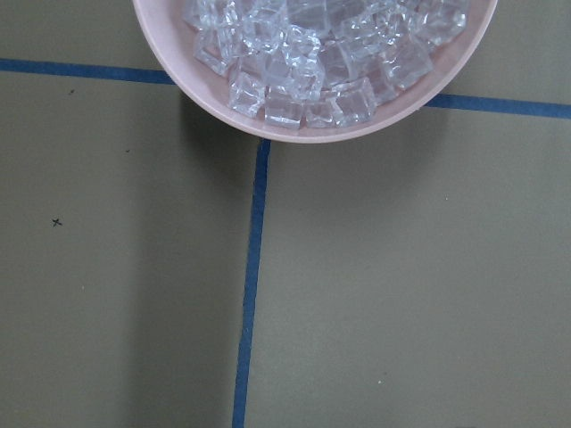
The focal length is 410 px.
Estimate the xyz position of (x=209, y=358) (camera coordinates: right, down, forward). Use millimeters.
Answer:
(-66, 125, 352)

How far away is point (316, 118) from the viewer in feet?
0.89

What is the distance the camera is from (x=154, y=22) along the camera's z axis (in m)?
0.24

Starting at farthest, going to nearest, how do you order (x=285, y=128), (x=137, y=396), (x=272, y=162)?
(x=137, y=396) → (x=272, y=162) → (x=285, y=128)

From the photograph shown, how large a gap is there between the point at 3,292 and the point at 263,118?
0.927 ft

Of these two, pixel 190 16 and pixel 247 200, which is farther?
pixel 247 200

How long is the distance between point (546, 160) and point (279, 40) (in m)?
0.23

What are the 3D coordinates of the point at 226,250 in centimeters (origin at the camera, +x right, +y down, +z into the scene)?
(-5.0, 3.1, 34.3)

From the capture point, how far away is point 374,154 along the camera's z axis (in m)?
0.33

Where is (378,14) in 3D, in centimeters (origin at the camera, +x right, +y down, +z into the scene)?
(5.8, -12.6, 26.2)

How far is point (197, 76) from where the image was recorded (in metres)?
0.26

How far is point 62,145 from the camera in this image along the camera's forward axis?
34.4cm

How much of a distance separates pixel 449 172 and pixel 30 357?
39.0 centimetres

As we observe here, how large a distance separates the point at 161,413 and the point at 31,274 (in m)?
0.17

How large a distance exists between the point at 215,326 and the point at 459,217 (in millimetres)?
220

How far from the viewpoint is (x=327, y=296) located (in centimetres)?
34.2

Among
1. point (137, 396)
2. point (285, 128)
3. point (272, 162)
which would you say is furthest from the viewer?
point (137, 396)

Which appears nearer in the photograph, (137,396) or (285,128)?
(285,128)

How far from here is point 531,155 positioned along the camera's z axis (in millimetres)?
322

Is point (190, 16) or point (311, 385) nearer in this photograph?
point (190, 16)

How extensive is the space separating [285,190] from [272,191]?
0.034 ft

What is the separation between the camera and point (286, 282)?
13.49 inches

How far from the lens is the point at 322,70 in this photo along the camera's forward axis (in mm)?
268
